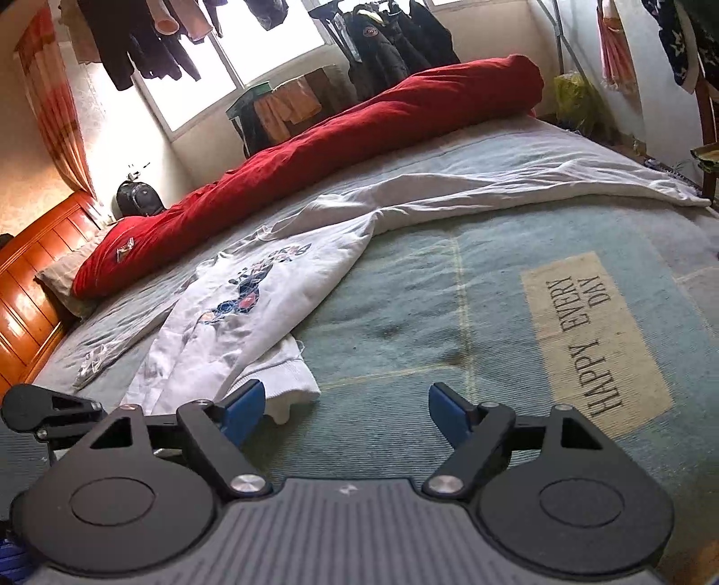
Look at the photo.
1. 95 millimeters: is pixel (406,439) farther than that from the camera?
Yes.
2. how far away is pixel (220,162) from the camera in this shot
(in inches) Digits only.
97.8
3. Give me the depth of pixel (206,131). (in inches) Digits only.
91.9
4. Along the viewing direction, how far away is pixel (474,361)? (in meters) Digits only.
0.214
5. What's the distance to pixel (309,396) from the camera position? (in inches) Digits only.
9.3
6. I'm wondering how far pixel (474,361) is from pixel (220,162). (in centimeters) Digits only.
284.4
